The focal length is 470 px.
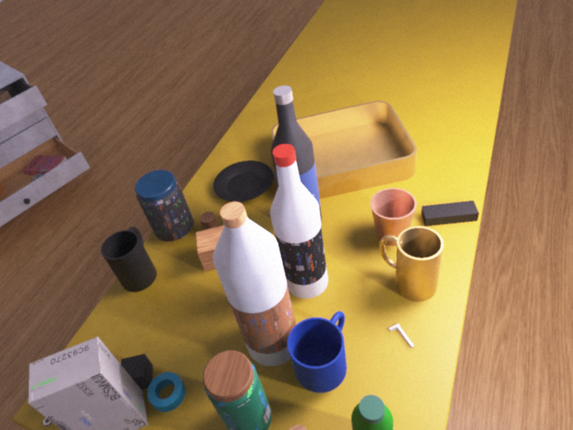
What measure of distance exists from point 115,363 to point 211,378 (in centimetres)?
16.7

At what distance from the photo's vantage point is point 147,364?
29.72 inches

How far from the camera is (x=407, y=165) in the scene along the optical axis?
980 millimetres

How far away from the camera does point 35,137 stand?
2209 mm

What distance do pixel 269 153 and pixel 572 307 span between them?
110.5 centimetres

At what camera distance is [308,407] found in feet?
2.288

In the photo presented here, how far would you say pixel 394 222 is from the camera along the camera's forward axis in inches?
32.55

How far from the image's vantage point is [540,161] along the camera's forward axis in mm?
1990

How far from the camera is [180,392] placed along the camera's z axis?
0.719 metres

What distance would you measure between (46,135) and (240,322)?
199.3 cm

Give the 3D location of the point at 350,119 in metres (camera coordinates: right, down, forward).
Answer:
(0.153, -0.232, 1.142)

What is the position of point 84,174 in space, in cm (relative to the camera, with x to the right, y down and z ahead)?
(-104.7, -21.0, 238.9)

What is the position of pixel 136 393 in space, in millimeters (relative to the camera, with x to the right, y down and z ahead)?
(-230, 275, 712)

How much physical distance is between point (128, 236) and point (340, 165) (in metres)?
0.486

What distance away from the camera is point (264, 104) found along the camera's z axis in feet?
4.258

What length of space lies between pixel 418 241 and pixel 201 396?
43.0cm

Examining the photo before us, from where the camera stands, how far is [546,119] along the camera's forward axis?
7.127 feet

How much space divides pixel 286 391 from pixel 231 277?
0.241 meters
